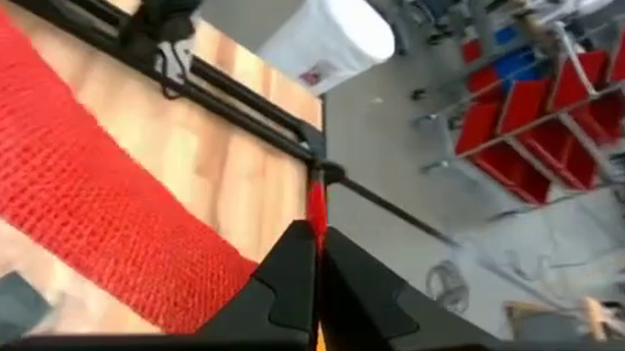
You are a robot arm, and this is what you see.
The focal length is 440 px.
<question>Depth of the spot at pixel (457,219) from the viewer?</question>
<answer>Its depth is about 3.304 metres.</answer>
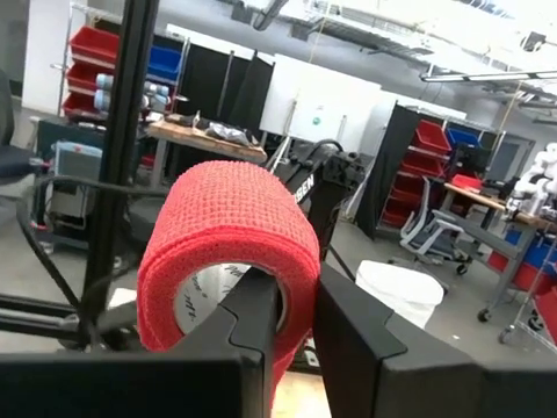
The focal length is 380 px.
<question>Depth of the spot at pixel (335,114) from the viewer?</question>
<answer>Its depth is about 4.854 metres.</answer>
